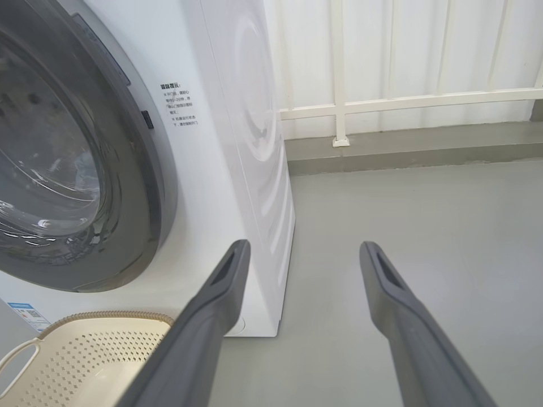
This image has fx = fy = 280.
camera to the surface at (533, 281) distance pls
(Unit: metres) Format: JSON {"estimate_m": 0.517}
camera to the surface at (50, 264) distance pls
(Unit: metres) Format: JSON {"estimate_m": 0.439}
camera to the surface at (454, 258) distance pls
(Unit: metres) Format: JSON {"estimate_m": 0.614}
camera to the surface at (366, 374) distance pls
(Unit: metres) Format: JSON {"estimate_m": 0.451}
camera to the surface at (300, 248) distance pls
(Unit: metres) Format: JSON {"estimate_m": 0.747}
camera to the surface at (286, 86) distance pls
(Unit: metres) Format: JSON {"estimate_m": 1.017}
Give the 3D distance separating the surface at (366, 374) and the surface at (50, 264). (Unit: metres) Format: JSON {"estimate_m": 0.532}
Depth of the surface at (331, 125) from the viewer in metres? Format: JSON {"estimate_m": 1.083}
